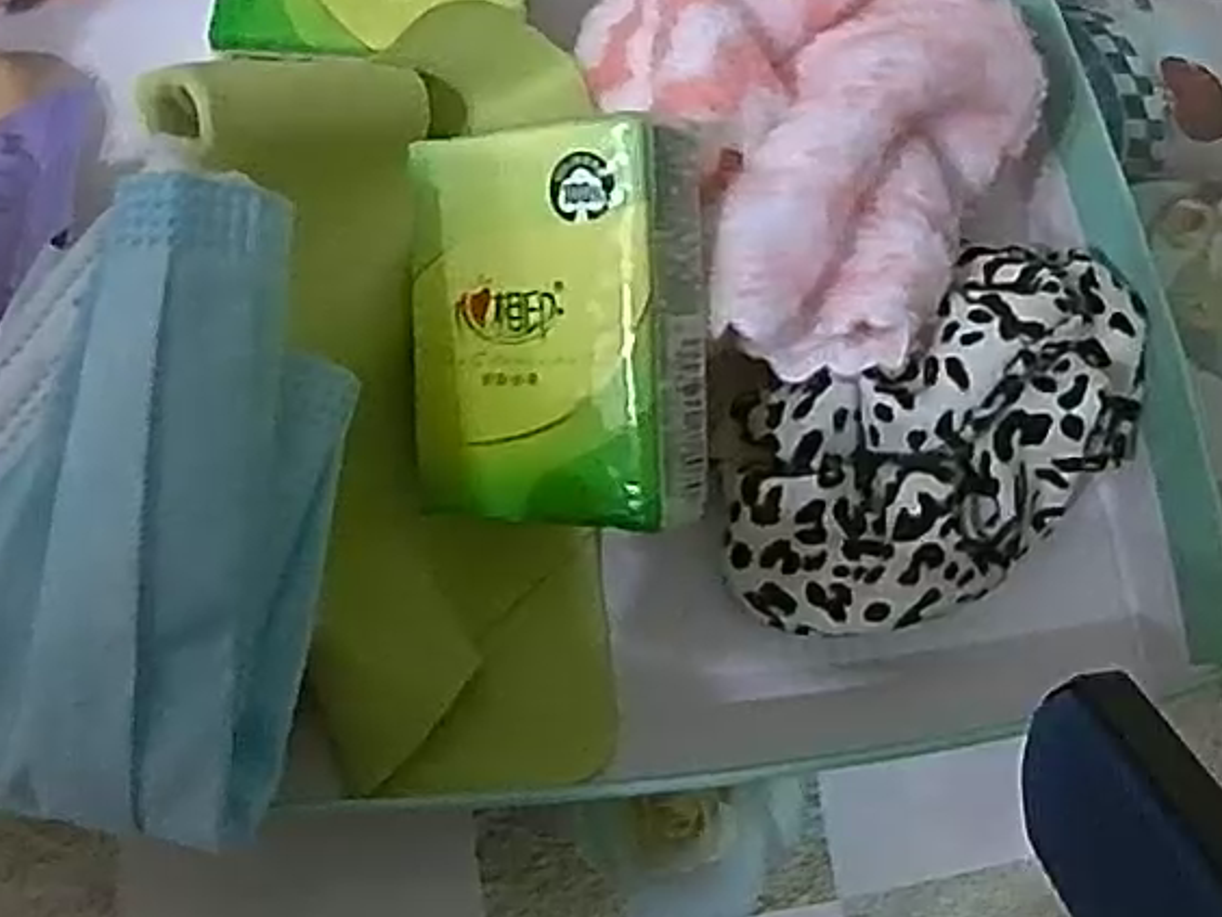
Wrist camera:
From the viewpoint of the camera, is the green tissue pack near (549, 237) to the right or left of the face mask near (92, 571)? Right
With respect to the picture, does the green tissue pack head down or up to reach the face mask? Down
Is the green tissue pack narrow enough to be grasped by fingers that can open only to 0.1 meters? Yes
